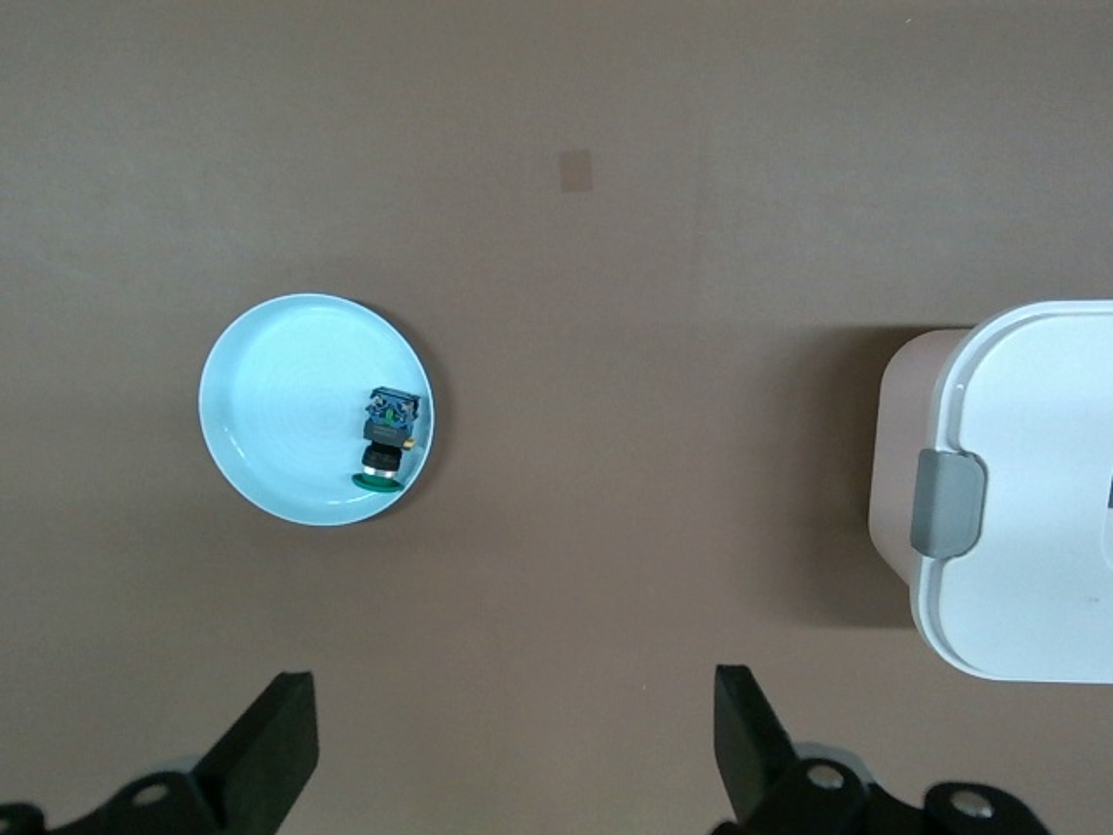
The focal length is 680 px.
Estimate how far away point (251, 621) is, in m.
0.580
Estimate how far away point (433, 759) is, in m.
0.601
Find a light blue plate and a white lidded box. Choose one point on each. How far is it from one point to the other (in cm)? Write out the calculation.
Light blue plate: at (280, 400), depth ~ 54.3 cm
White lidded box: at (1025, 489), depth ~ 38.8 cm
Offset in the image plane ~ 49.9 cm
Depth offset = 54.3 - 38.8 = 15.5 cm
Distance = sqrt(offset in the image plane**2 + depth offset**2) = sqrt(49.9**2 + 15.5**2) = 52.3 cm
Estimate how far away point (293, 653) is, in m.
0.584
